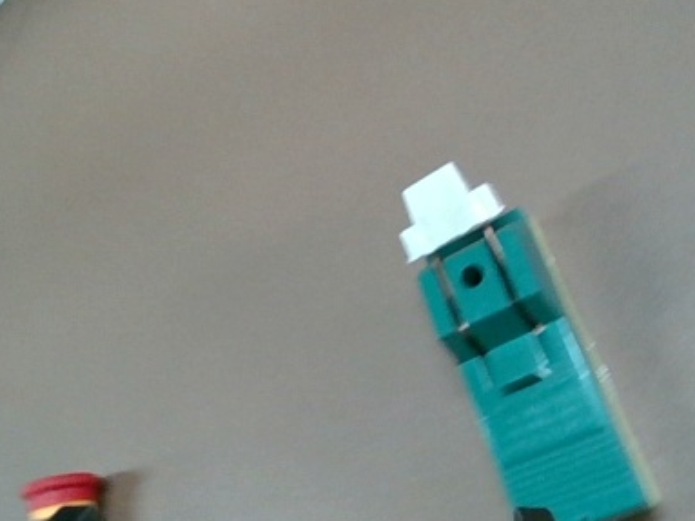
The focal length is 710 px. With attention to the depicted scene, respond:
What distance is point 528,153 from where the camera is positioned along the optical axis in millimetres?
306

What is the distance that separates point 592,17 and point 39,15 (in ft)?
1.481

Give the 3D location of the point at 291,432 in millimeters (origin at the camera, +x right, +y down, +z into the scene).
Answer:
(-26, 81, 327)

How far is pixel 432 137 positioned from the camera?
0.336m

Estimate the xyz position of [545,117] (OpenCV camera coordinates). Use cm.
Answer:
(8.6, -6.2, 30.7)

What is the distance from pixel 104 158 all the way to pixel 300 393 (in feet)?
0.772

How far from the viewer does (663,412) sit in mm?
245

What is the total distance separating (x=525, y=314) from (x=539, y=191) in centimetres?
7.4

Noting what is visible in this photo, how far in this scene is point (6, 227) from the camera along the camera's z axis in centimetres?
51.0

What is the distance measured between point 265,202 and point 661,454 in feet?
0.756

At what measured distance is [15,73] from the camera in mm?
568

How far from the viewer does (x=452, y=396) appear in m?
0.290

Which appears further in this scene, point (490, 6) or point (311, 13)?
point (311, 13)

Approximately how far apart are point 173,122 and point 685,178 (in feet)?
0.987

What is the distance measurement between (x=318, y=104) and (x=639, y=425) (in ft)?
0.754

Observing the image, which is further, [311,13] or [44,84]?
[44,84]

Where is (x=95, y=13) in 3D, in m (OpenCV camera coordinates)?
(-0.187, -0.182, 0.531)

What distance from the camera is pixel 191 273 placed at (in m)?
0.395

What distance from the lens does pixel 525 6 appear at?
330 mm

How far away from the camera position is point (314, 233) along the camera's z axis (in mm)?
356

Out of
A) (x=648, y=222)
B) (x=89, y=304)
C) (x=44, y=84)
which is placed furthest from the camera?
(x=44, y=84)

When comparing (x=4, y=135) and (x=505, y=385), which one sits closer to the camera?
(x=505, y=385)

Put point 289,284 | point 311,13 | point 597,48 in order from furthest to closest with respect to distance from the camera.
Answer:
point 311,13 → point 289,284 → point 597,48
